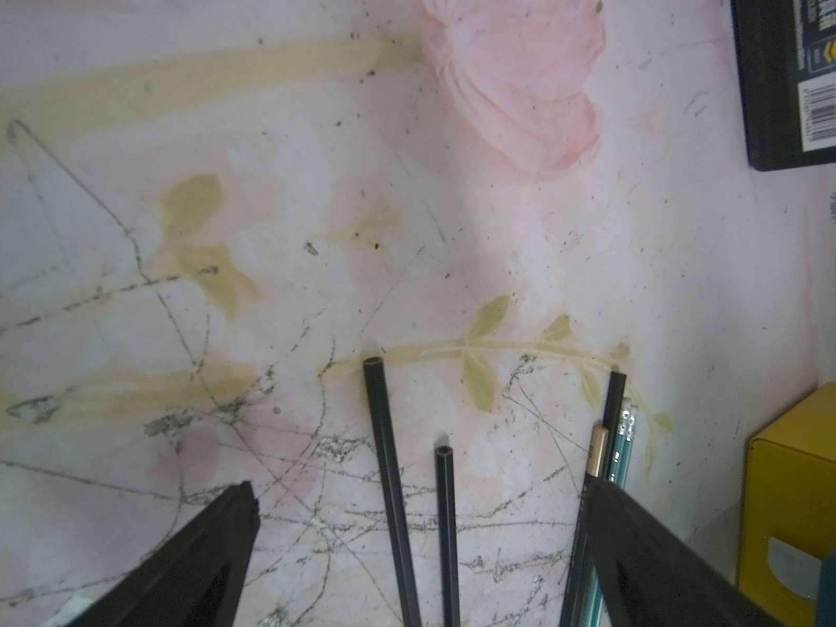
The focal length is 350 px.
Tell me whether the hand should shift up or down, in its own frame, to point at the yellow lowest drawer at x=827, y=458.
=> Down
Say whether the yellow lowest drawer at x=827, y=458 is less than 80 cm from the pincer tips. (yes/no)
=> Yes
